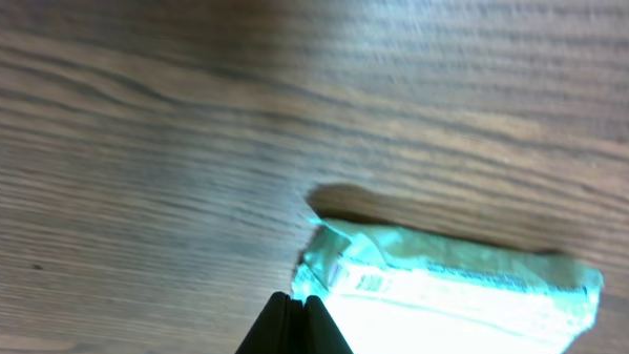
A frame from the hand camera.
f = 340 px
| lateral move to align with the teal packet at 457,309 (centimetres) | 6.6 to the right |
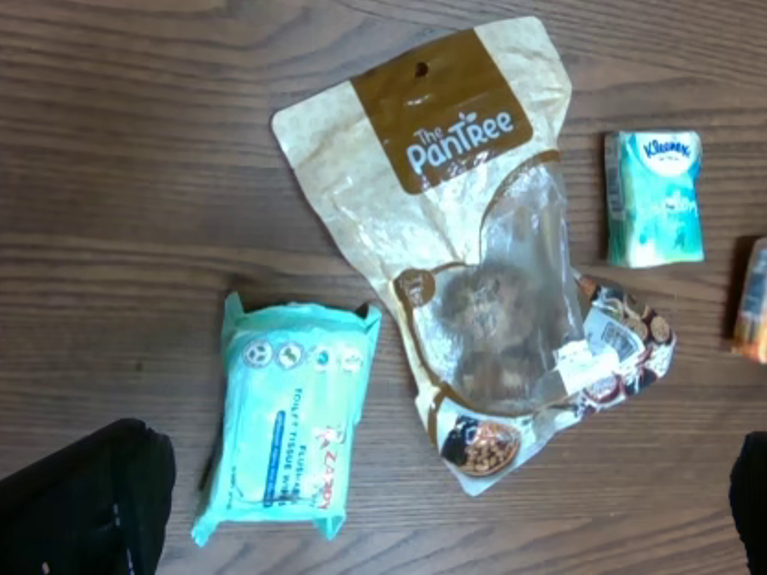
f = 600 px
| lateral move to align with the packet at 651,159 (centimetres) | 11.1 to the right |
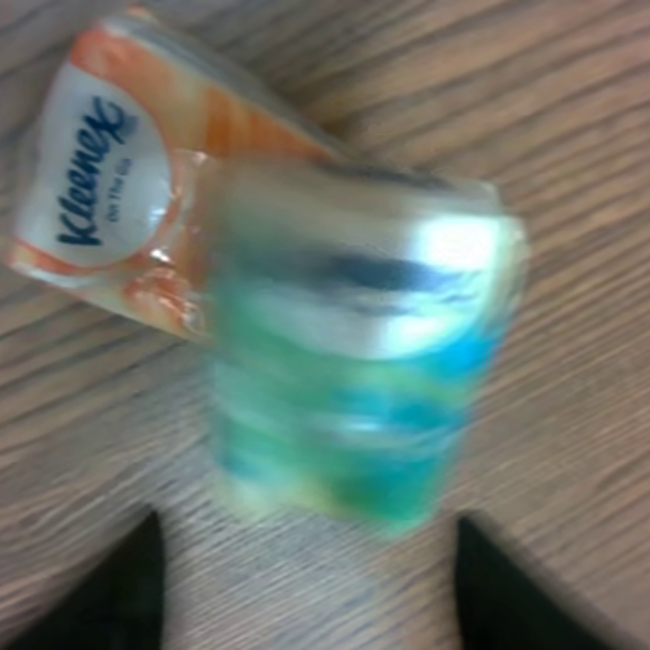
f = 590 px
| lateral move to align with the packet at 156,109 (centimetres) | 3.1 to the left |
